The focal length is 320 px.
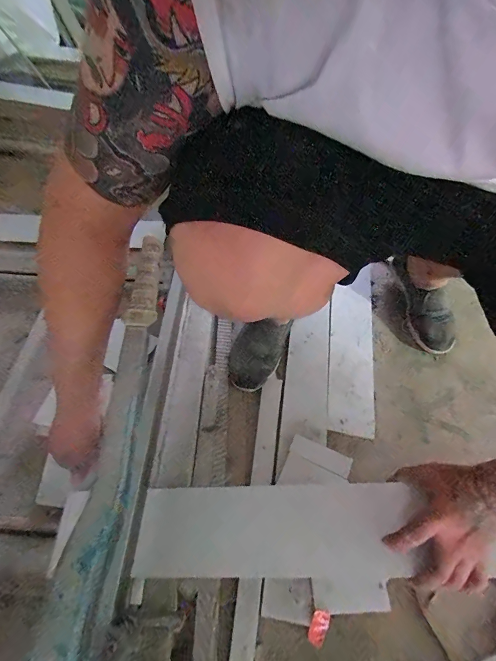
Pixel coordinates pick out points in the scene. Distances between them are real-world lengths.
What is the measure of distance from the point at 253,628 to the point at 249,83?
0.582 metres

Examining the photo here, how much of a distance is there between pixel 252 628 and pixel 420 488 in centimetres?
28.5

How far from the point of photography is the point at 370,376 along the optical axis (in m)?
0.624

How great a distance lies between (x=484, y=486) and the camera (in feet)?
1.153

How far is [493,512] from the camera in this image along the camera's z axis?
353mm

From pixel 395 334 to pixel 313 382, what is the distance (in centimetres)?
21.7

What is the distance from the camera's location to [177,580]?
0.413 meters

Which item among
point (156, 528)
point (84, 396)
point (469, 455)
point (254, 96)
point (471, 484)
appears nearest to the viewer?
point (254, 96)

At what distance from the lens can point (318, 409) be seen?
58.9 cm

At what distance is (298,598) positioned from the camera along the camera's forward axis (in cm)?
43.1

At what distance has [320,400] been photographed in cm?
60.0

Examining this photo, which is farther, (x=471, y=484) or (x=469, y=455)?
(x=469, y=455)

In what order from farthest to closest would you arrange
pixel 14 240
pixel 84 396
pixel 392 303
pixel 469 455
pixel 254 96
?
pixel 14 240 → pixel 392 303 → pixel 469 455 → pixel 84 396 → pixel 254 96

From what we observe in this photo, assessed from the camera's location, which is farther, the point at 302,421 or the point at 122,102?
the point at 302,421

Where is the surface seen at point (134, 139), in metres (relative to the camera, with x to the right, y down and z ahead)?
(-0.080, -0.135, 0.225)

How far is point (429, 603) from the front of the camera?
0.447m

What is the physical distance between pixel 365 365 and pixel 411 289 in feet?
0.651

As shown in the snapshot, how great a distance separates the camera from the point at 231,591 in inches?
17.20

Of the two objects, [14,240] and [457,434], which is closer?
[457,434]

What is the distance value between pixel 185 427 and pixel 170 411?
0.036m

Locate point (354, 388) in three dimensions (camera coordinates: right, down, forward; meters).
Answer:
(0.204, 0.111, 0.610)

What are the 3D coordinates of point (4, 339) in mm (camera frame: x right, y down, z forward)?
(-507, 20, 661)

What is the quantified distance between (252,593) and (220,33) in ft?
1.911
